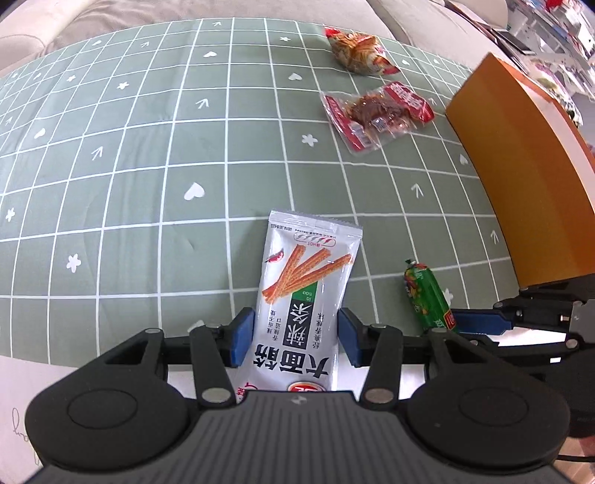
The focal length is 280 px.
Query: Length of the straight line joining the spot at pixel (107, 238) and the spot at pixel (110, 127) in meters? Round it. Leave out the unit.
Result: 0.11
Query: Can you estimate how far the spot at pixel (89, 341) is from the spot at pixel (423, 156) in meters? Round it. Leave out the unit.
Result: 0.33
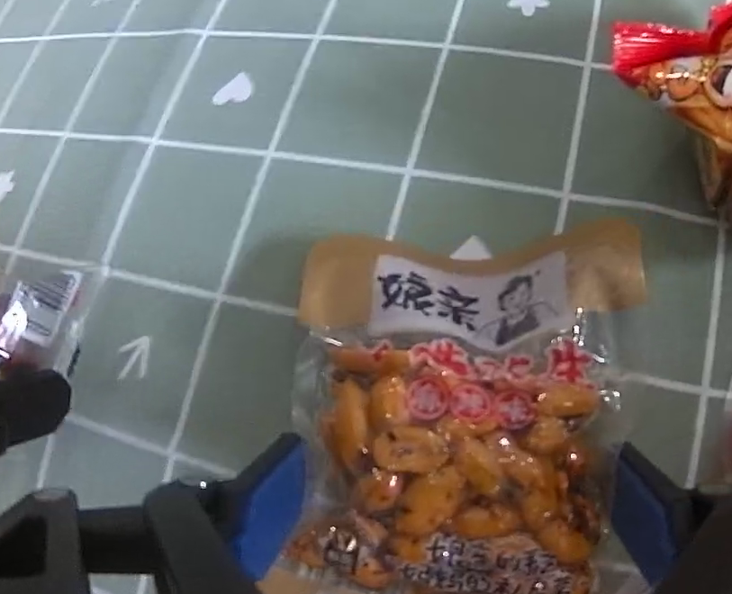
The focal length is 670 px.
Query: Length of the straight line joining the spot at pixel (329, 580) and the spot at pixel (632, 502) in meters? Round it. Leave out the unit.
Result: 0.07
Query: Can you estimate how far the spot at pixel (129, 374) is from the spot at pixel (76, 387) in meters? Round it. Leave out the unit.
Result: 0.02
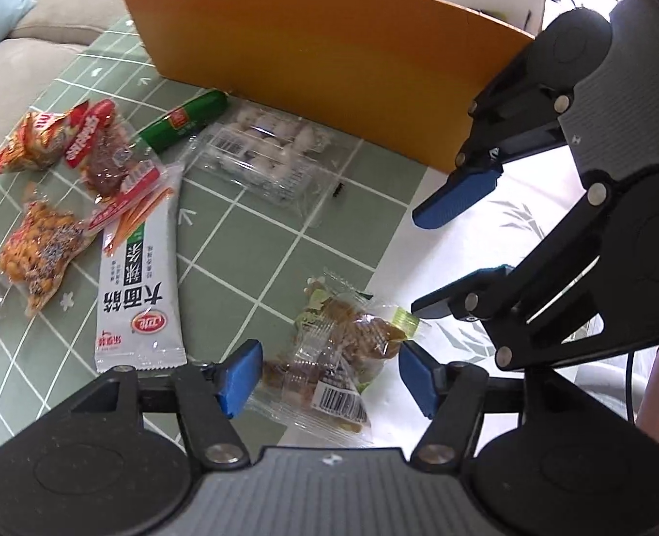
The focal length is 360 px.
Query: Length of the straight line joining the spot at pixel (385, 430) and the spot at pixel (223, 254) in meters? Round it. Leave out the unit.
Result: 0.13
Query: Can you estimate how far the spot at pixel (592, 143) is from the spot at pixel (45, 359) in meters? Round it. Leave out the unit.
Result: 0.31
